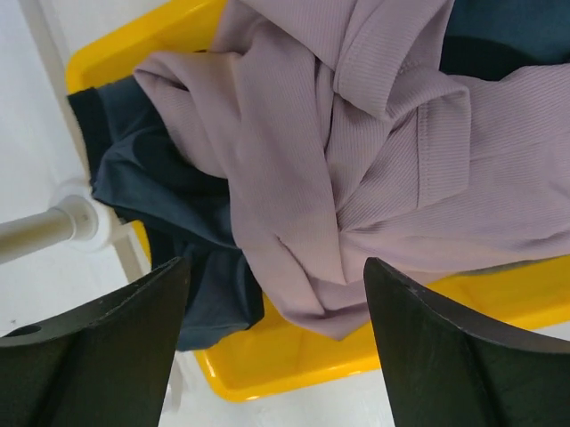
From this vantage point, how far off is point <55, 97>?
25.8 centimetres
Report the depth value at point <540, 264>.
23.3 centimetres
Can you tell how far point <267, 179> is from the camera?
18.5 centimetres
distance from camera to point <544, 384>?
4.9 centimetres
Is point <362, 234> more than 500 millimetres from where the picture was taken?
No
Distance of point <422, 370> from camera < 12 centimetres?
Yes
